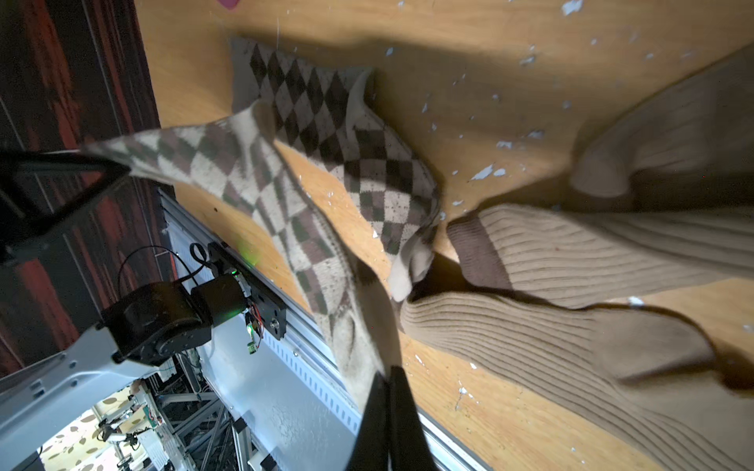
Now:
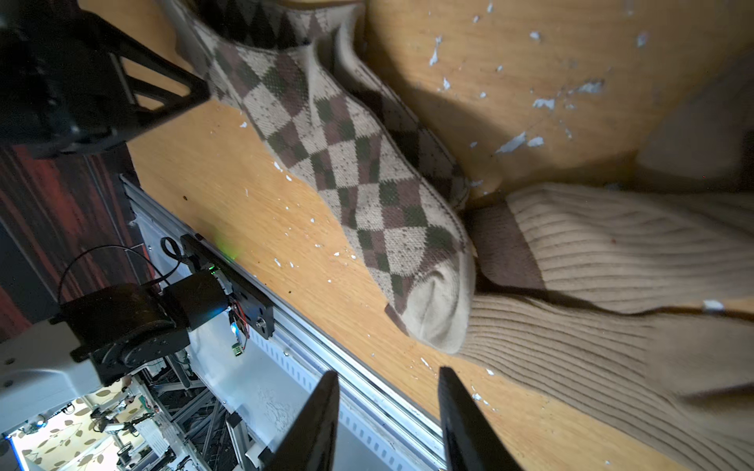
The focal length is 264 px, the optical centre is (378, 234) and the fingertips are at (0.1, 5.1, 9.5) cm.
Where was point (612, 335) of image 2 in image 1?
[564, 327]
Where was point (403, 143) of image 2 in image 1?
[400, 169]
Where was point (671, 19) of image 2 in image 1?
[583, 92]
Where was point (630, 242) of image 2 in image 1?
[567, 250]
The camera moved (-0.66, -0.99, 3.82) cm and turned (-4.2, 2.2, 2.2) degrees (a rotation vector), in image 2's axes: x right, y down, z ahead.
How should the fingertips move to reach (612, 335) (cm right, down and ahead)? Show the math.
Same point in image 1: (564, 327)
Lens distortion: small
Without the rotation = (564, 327) rotated by (4.2, -2.2, -2.2) degrees = (548, 297)
Shift in x = 548 - 612 = -64 px
Pixels from centre = 548 - 378 = 170 px
Depth = (focal length * move right - pixels from centre * move ahead) / shift = (264 * (-0.66) - 170 * 3.82) / (-64) = (-174.24 - 649.4) / (-64) = -823.64 / (-64) = 12.9 cm
Right of the camera ~ 11.5 cm
Down from the camera ~ 4.6 cm
From the fingertips = (right, down, depth) - fingertips = (11.5, 4.6, 12.9) - (0.1, 5.1, 9.5) = (11.4, -0.5, 3.4) cm
Between the fingers? no
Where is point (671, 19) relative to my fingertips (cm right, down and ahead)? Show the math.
Same point in image 1: (583, 92)
Lens distortion: small
Without the rotation = (583, 92) rotated by (4.2, -2.2, -2.2) degrees = (570, 63)
Shift in x = 570 - 671 = -101 px
Pixels from centre = 570 - 378 = 192 px
Depth = (focal length * move right - pixels from centre * move ahead) / shift = (264 * (-0.66) - 192 * 3.82) / (-101) = (-174.24 - 733.44) / (-101) = -907.68 / (-101) = 9.0 cm
Right of the camera ~ 10.0 cm
Down from the camera ~ -6.9 cm
From the fingertips = (right, down, depth) - fingertips = (10.0, -6.9, 9.0) - (0.1, 5.1, 9.5) = (9.9, -12.0, -0.5) cm
Between the fingers? no
